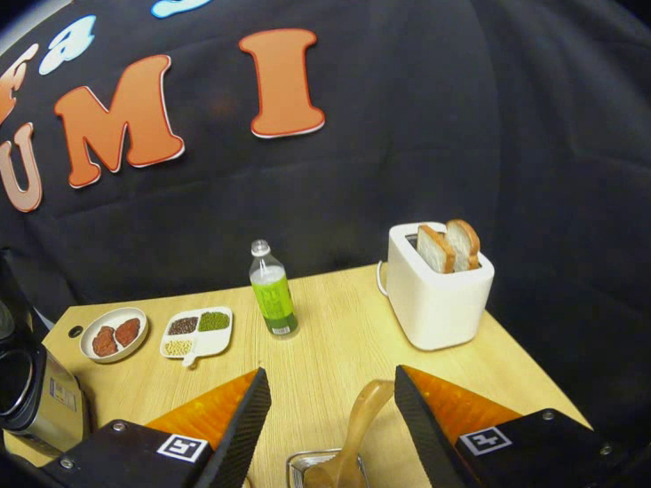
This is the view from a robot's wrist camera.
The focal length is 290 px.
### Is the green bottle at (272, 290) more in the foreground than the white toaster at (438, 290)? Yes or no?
no

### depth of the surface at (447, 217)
73 cm

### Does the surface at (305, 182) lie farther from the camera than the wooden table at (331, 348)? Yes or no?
yes

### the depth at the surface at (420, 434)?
9 cm

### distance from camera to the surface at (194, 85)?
48 cm

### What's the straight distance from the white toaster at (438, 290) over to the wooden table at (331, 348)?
22 cm

